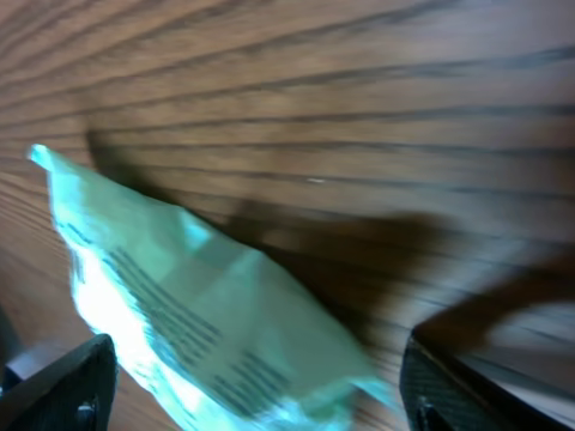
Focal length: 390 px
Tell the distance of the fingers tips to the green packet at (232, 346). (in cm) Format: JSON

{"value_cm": 0.6}

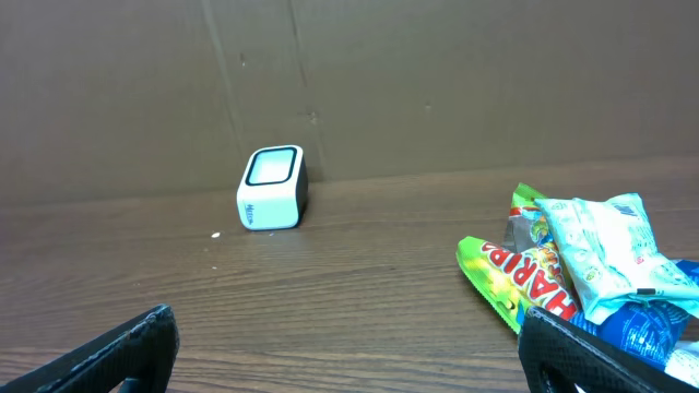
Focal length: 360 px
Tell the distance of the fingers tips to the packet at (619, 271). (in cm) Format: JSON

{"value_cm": 24.0}

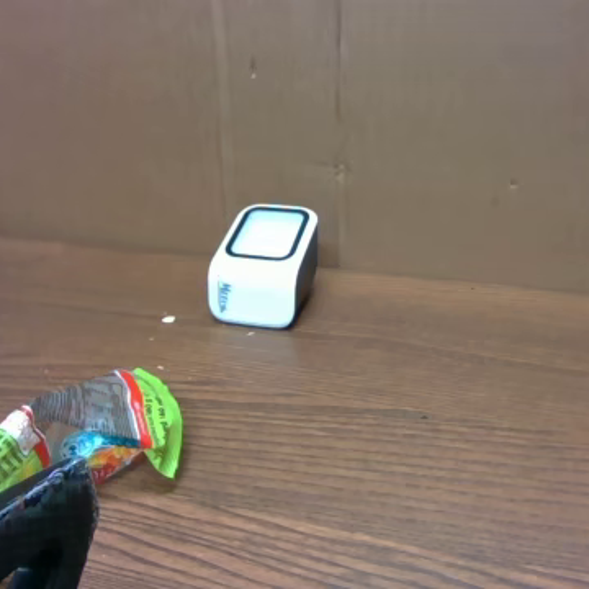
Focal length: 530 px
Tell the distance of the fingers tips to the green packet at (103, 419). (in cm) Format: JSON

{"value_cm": 28.6}

